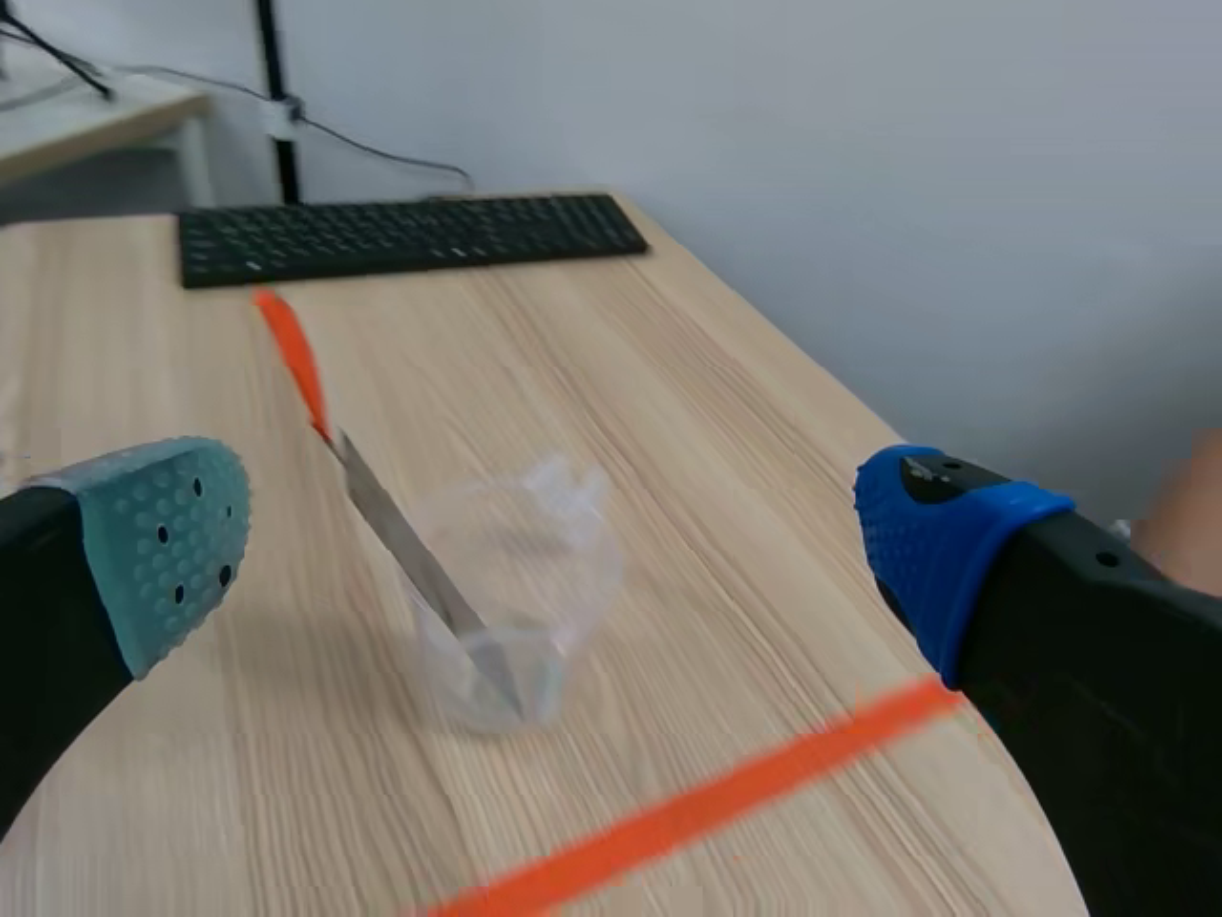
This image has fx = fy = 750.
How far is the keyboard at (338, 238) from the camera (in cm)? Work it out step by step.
True size ≈ 41.2 cm
Edge pixels: (180, 250), (628, 218)
Apparent size = √((628 − 180)² + (250 − 218)²) = 449 px
Depth = focal length × true size / apparent size = 750 × 41.2 / 449 = 68.8 cm
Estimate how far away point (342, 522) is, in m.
0.429
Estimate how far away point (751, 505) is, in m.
0.490
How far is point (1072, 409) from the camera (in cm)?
86.6
